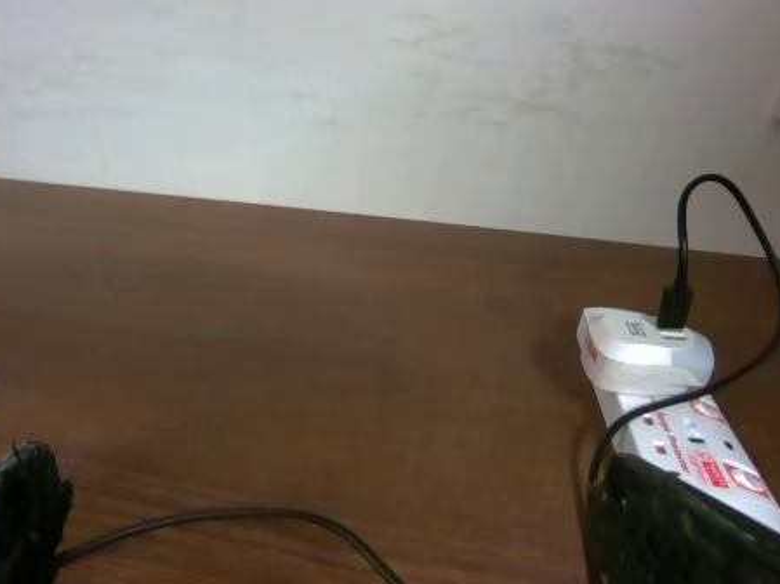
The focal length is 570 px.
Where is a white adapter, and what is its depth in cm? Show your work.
Pixel: (643, 360)
Endpoints: (639, 393), (649, 317)
Size in pixels = sqrt((649 - 639)**2 + (393 - 317)**2) = 77 px
Physical size ~ 4.9 cm
Distance from the camera = focal length * physical size / size in pixels = 570 * 4.9 / 77 = 36.3 cm
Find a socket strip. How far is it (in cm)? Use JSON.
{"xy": [681, 437], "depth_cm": 31.1}
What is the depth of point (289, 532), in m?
0.280
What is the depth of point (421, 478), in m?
0.314
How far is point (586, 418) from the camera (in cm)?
36.4
